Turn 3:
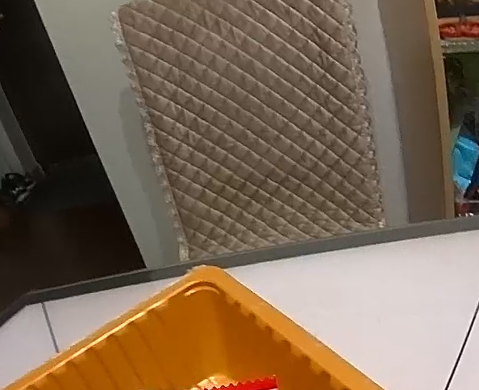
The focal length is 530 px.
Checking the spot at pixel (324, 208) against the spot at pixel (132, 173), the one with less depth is the spot at pixel (324, 208).
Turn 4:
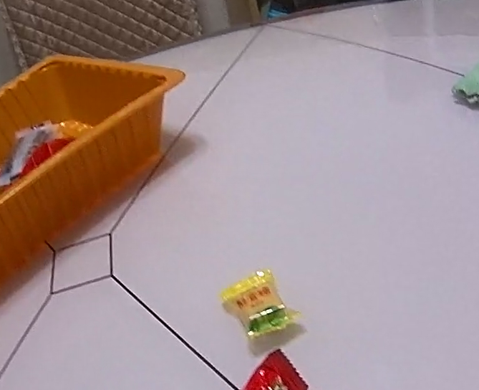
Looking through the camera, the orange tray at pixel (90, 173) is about 39.2 centimetres away.
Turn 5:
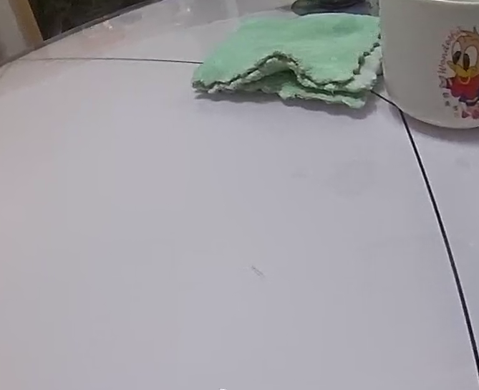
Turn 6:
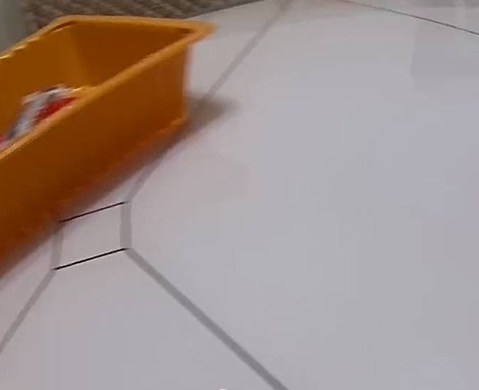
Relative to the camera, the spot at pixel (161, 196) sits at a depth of 32.7 centimetres.
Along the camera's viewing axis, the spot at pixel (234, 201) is 30.7 centimetres out.
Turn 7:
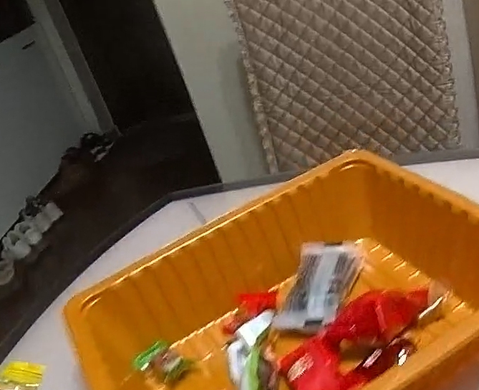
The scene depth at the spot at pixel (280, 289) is 41.6 centimetres.
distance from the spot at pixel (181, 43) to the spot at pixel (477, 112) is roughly 77.6 centimetres
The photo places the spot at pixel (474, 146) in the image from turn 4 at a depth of 38.2 centimetres.
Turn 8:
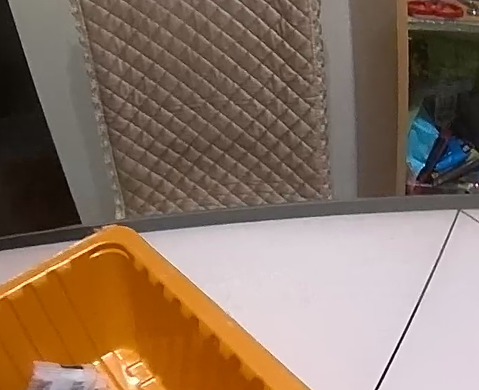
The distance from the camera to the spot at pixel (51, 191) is 211.9 centimetres.
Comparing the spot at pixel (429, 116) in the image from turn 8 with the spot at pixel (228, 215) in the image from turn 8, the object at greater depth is the spot at pixel (429, 116) in the image from turn 8.
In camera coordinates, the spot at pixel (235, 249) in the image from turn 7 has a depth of 40.4 centimetres.
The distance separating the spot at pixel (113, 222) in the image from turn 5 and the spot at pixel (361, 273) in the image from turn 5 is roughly 13.5 centimetres.
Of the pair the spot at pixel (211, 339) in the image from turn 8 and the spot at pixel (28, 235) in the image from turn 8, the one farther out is the spot at pixel (28, 235) in the image from turn 8.
